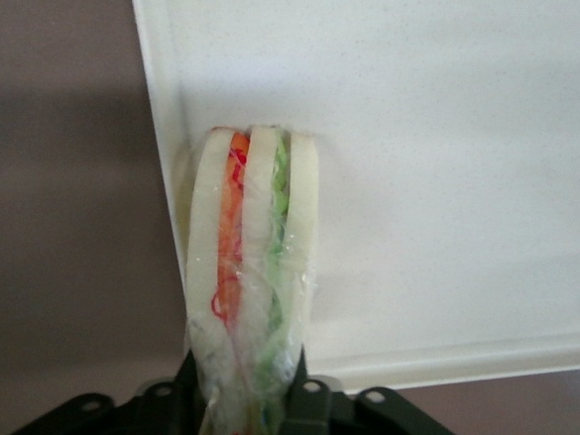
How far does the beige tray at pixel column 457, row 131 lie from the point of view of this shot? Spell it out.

nineteen centimetres

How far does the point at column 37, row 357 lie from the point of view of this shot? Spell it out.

twenty-two centimetres

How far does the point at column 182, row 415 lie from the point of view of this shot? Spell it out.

eleven centimetres

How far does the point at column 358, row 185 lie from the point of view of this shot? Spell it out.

twenty centimetres

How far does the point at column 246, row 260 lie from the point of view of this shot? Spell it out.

thirteen centimetres

